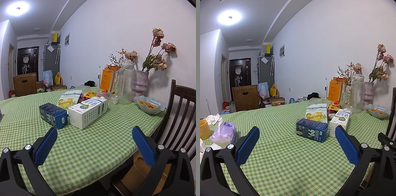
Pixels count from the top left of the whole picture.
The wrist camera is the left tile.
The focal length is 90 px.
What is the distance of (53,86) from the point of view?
2.514 m

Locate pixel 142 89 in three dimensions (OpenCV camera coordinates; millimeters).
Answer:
(317, -65, 610)

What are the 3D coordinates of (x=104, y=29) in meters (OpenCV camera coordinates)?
(0.088, -0.886, 0.966)

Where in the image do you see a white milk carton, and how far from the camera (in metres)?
(89, 112), 0.342 metres

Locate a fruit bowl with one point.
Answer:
(150,106)

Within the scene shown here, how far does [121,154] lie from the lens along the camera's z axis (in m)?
0.227

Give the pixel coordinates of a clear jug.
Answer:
(124, 86)

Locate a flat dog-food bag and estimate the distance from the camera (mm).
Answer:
(69, 100), 460 mm

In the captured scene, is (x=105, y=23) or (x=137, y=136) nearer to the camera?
(x=137, y=136)

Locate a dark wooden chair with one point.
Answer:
[190, 117]

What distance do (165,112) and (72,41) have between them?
6.981ft

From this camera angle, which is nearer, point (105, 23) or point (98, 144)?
point (98, 144)

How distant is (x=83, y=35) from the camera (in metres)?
1.385

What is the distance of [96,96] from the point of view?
484 millimetres

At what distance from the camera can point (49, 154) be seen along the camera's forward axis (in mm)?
200

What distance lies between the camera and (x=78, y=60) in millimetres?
1657

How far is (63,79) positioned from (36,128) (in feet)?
8.491

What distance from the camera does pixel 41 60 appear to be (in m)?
3.752

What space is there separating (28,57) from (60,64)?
2322 millimetres

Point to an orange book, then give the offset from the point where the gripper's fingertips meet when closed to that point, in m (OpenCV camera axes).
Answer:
(107, 79), offset (0.098, -0.224, 0.765)

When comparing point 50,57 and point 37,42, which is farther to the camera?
point 37,42

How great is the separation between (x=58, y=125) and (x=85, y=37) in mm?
1552

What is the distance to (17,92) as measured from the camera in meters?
0.959
